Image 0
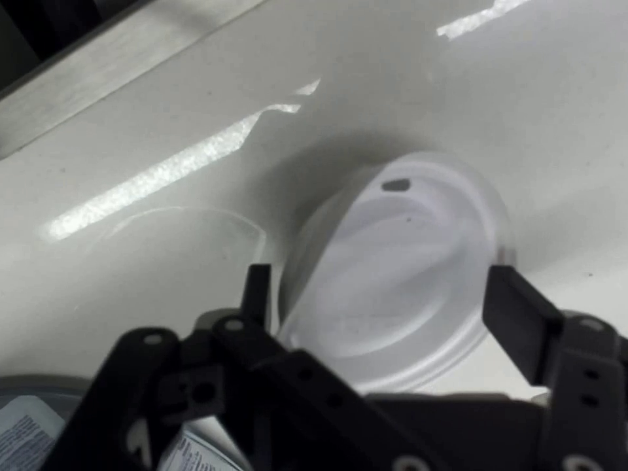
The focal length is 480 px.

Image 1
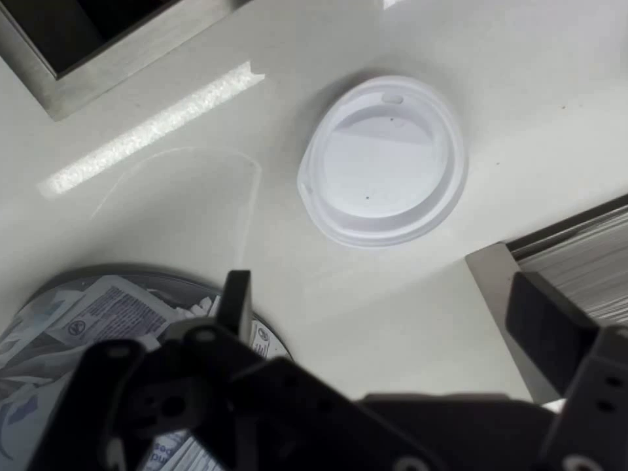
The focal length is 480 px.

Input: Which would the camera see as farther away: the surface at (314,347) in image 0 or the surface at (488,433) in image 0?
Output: surface at (314,347) in image 0
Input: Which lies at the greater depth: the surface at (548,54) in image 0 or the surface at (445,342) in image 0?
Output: surface at (445,342) in image 0
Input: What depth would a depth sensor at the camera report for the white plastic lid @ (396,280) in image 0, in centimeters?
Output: 17.0
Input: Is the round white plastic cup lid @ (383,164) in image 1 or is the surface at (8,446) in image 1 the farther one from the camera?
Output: round white plastic cup lid @ (383,164) in image 1
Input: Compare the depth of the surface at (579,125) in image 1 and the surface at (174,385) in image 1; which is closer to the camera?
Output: surface at (174,385) in image 1
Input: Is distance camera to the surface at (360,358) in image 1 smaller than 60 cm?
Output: Yes.
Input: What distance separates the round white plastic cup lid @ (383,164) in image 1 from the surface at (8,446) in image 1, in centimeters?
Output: 22.2
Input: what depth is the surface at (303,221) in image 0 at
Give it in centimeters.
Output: 17.6
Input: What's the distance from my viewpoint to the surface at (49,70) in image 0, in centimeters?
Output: 15.3
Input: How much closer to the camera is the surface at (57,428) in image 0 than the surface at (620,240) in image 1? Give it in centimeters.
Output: 6.8
